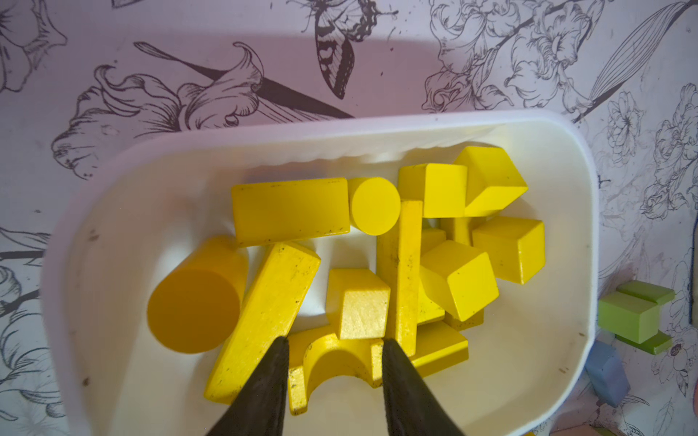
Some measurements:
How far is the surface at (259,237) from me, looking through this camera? I'd estimate 0.118 meters.
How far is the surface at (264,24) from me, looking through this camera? I'd estimate 0.138 meters.
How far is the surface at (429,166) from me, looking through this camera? I'd estimate 0.140 meters.
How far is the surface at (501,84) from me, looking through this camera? I'd estimate 0.190 meters.
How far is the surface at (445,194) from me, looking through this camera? I'd estimate 0.145 meters.
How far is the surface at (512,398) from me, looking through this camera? I'd estimate 0.148 meters.
